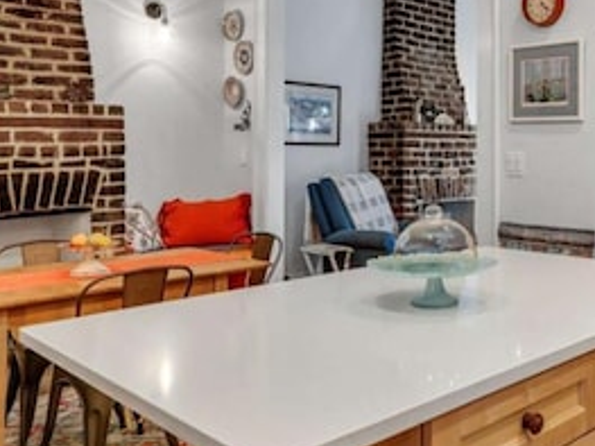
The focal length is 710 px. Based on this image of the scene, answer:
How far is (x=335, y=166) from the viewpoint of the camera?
626 cm

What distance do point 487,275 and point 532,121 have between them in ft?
4.57

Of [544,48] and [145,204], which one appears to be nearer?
[544,48]

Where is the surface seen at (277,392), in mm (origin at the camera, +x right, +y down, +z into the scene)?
(-24, 266, 1169)

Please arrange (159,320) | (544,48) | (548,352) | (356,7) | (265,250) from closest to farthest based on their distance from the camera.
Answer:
(548,352) → (159,320) → (544,48) → (265,250) → (356,7)

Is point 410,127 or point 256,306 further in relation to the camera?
point 410,127

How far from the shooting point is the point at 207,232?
15.9 feet

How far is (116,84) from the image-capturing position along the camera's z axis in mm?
5054

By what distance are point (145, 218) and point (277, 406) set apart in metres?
4.08

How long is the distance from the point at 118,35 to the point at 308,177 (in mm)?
1906

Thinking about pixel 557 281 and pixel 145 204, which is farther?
pixel 145 204

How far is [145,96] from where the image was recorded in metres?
5.16

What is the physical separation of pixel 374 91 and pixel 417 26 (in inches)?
30.9

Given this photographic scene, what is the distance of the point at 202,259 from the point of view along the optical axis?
3.64 meters

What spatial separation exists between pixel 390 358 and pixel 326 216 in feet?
14.1

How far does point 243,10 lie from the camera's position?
17.1 ft

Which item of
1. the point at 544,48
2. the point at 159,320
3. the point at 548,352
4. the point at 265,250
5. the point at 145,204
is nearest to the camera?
the point at 548,352

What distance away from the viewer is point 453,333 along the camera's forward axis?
4.66ft

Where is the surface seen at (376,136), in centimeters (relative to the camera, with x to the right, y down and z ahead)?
(74, -79, 640)

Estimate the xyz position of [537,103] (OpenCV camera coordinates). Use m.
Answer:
(1.11, -0.55, 3.11)

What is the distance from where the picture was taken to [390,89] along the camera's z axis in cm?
642

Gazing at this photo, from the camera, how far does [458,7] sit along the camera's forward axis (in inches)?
276

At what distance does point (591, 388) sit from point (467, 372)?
0.37 m
